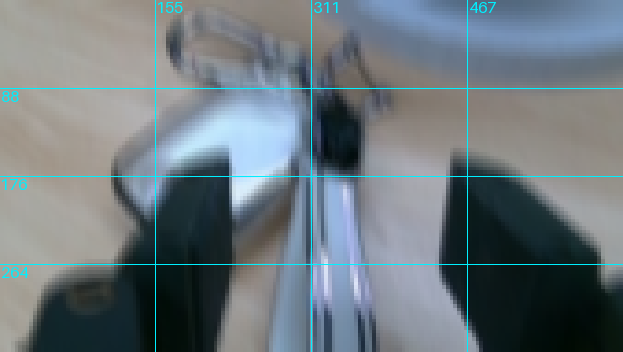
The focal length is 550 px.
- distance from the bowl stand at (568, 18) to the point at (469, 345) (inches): 4.1
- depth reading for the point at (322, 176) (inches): 5.4
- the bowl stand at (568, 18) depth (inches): 6.6
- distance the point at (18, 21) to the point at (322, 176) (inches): 5.5
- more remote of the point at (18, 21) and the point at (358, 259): point at (18, 21)
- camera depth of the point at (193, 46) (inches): 7.4
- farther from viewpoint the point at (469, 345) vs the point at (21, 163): point at (21, 163)
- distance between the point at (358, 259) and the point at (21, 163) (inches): 4.3
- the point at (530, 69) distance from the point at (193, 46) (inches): 4.3
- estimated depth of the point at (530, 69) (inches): 6.6
